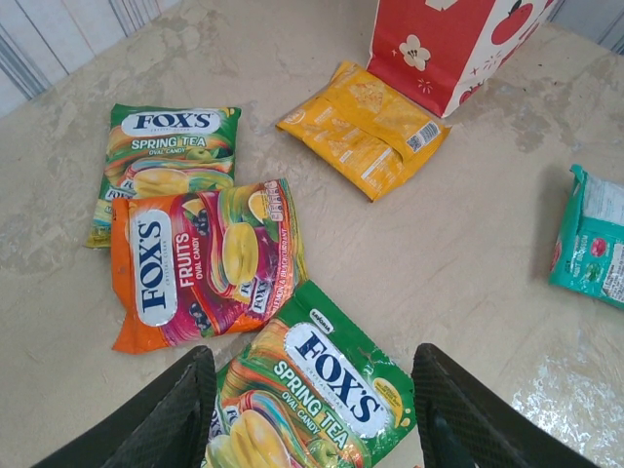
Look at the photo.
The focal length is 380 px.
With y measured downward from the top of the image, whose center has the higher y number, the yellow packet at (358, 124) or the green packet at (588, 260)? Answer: The green packet
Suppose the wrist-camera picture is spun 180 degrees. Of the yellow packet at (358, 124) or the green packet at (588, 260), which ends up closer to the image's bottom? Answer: The yellow packet
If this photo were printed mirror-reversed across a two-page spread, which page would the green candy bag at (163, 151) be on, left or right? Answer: Right
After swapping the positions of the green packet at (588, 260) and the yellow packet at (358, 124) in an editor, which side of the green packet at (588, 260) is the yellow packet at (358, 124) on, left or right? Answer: Right
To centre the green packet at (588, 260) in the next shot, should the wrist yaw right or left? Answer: Right
